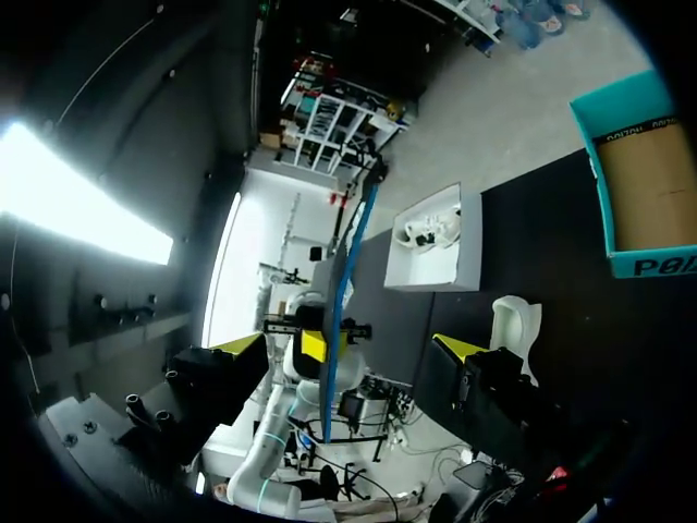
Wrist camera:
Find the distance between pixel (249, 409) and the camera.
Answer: About 12.5 ft.
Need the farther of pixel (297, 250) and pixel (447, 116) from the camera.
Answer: Pixel (297, 250).
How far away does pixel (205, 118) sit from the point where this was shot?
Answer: About 9.9 ft.
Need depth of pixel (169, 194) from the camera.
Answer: About 9.4 ft.
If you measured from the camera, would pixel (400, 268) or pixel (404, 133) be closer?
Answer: Pixel (400, 268).
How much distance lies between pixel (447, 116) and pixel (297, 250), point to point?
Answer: About 11.3 ft.
